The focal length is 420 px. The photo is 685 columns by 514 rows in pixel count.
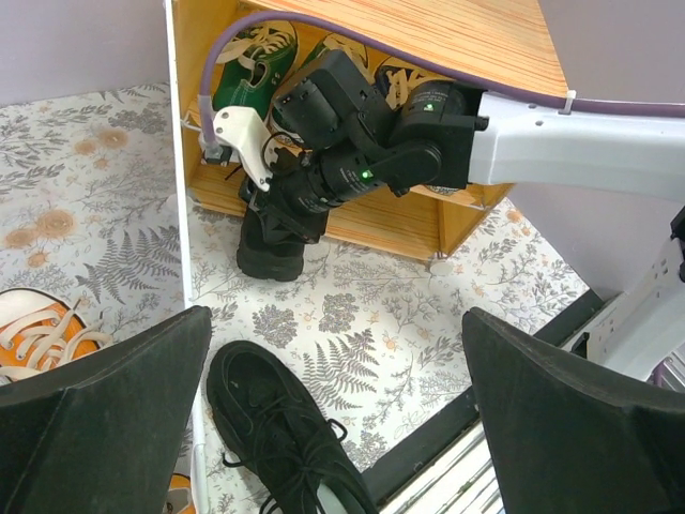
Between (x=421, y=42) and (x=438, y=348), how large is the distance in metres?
0.40

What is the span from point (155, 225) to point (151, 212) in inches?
0.91

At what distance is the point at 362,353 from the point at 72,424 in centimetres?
50.6

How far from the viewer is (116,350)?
0.325ft

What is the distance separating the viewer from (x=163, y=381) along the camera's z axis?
11.0 centimetres

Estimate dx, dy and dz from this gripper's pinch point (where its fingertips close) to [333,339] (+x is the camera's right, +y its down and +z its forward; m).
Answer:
(-0.013, 0.085, 0.414)

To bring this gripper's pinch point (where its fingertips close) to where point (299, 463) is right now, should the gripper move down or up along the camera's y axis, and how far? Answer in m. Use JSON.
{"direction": "down", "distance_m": 0.170}

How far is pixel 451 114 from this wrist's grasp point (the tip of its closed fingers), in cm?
22.0

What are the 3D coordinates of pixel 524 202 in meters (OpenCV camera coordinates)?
(0.365, -0.122, 0.843)

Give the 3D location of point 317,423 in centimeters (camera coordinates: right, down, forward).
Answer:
(-3.0, 16.8, 43.5)

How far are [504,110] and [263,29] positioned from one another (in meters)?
0.35

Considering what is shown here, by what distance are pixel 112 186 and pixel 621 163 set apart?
0.61 metres

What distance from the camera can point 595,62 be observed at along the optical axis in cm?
67.0

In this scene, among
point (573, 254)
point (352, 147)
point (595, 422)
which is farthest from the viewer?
point (573, 254)

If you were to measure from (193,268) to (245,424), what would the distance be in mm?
234

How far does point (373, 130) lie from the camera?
13.15 inches

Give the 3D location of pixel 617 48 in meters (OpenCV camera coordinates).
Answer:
(0.423, -0.334, 0.641)

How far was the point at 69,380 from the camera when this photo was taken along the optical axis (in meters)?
0.08

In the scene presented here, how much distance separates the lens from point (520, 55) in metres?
0.45

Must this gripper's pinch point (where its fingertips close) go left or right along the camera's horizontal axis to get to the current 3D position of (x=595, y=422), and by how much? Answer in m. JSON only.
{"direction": "right", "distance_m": 0.047}

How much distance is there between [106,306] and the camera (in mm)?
501

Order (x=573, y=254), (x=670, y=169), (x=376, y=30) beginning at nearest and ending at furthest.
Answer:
(x=670, y=169), (x=376, y=30), (x=573, y=254)

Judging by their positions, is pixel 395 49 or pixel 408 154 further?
pixel 395 49

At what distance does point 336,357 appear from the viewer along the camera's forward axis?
1.808 ft

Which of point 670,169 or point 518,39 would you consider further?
point 518,39

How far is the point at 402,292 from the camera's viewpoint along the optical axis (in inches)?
25.06

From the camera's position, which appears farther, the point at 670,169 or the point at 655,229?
the point at 655,229
